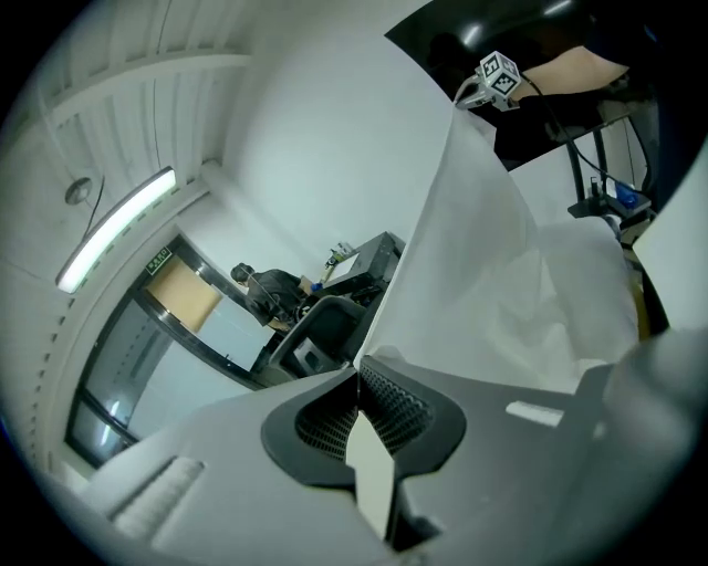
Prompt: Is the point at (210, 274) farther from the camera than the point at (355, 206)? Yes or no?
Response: Yes

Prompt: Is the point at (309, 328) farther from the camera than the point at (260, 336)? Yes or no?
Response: No

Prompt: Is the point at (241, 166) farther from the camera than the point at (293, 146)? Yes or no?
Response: Yes

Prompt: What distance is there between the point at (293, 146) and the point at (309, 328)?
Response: 1.48m

